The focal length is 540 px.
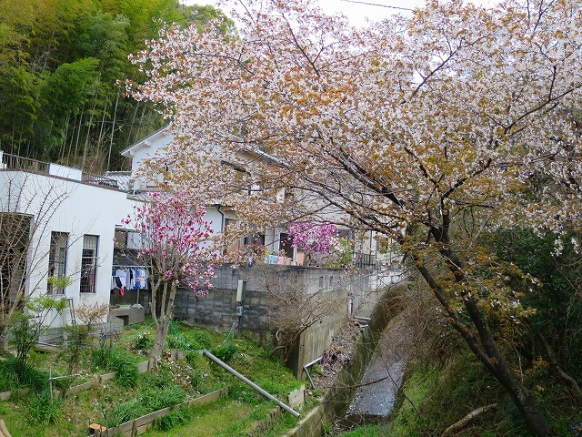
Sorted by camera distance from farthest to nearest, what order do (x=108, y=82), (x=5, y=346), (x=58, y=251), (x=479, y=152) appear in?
1. (x=108, y=82)
2. (x=58, y=251)
3. (x=5, y=346)
4. (x=479, y=152)

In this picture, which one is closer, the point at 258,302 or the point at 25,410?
the point at 25,410

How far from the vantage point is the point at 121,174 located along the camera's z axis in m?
18.4

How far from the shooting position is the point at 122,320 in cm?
1113

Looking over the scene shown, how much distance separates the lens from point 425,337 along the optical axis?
810cm

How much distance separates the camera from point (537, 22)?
5508mm

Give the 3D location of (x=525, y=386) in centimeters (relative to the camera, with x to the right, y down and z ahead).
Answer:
(266, 191, 617)

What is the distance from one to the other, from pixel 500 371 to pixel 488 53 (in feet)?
10.6

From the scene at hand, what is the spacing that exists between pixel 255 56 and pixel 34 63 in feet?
42.8

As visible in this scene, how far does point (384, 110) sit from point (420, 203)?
36.1 inches

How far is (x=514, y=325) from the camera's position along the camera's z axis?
6.35 meters

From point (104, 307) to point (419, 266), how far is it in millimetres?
6506

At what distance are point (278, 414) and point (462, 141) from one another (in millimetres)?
6594

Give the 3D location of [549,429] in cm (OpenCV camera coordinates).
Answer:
(278, 226, 584)

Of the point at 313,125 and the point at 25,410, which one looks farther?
the point at 25,410

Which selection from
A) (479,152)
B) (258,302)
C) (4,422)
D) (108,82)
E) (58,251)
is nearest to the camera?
(479,152)

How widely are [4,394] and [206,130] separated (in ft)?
14.1

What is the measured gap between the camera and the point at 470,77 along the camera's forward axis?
5.59 metres

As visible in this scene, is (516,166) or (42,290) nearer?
(516,166)

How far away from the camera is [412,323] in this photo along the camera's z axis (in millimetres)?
8398

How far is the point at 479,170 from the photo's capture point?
4.99 metres

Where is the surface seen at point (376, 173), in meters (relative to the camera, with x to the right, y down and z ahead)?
(0.82, -0.44, 5.27)

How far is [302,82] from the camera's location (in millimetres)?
5332
